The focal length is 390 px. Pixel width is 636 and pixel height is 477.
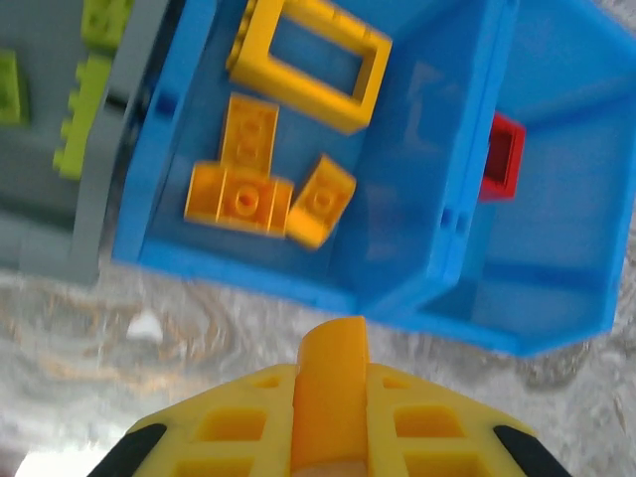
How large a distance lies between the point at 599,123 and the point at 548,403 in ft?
0.920

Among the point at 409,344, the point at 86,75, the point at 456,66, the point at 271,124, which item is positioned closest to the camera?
the point at 86,75

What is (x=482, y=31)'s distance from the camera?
0.212 m

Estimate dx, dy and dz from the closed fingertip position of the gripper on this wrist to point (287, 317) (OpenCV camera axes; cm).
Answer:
(-2.7, 2.2, 19.1)

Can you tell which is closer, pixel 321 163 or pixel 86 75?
pixel 86 75

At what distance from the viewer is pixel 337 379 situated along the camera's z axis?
78mm

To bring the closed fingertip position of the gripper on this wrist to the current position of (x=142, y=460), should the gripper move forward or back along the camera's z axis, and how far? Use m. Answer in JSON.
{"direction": "back", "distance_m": 0.039}

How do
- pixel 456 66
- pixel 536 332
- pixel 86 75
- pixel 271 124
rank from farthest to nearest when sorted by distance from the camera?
pixel 536 332
pixel 271 124
pixel 456 66
pixel 86 75

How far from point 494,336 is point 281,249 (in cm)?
17.2

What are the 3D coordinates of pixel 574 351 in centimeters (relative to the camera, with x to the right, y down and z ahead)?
(27.3, 12.1, 41.7)

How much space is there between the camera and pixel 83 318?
231 millimetres

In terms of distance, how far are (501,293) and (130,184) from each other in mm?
299

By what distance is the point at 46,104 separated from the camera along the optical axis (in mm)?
219

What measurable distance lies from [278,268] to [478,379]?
22.3cm

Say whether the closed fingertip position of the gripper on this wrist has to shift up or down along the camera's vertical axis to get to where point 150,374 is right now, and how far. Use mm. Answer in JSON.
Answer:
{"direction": "down", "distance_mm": 51}

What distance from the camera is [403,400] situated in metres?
0.071

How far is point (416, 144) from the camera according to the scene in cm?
23.6

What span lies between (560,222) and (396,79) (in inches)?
6.67

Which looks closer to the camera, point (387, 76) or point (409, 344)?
point (387, 76)

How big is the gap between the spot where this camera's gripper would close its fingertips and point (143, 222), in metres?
0.112

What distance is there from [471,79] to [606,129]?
0.158 m

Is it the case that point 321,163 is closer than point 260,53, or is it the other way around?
point 260,53

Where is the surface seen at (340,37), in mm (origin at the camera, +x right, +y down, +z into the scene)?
(12, -144, 276)

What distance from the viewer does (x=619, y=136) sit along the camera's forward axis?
0.925 feet

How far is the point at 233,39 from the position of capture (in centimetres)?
26.2

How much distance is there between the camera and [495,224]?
0.357 metres

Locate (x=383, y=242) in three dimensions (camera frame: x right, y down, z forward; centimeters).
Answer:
(3.7, 0.2, 23.8)
